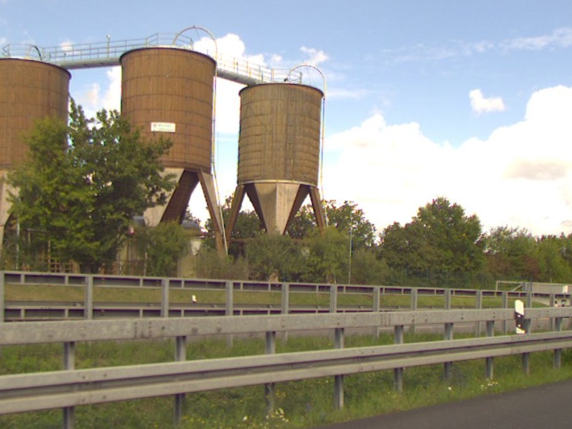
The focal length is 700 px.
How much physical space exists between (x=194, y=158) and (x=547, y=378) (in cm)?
3440

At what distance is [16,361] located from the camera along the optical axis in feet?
27.7

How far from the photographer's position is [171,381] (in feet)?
21.7

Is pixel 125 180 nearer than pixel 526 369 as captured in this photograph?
No

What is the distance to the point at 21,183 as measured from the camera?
26695 mm

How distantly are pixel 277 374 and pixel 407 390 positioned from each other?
10.6ft

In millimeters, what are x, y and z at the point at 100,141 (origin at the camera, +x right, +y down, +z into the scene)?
(-7490, -2857, 27745)

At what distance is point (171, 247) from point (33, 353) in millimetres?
21842

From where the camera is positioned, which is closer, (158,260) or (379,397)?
(379,397)

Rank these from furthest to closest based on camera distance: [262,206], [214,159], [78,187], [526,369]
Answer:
[262,206], [214,159], [78,187], [526,369]

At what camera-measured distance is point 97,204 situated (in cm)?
2909

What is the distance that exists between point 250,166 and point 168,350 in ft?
137

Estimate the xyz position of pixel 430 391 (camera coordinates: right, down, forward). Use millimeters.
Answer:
(2114, 2508, 10282)

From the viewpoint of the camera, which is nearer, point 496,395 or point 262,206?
point 496,395

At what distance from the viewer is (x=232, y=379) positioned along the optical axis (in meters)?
7.18

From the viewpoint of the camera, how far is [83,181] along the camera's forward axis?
88.9ft

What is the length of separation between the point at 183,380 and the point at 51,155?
23.1m

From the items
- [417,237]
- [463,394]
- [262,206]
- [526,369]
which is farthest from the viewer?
[417,237]

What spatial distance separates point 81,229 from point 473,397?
2114 centimetres

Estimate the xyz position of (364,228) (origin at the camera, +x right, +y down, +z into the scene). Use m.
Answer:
(8.29, 1.56, 76.53)

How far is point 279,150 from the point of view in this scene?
5087 cm

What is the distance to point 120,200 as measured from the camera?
2796 centimetres

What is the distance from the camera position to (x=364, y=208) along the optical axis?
254 feet
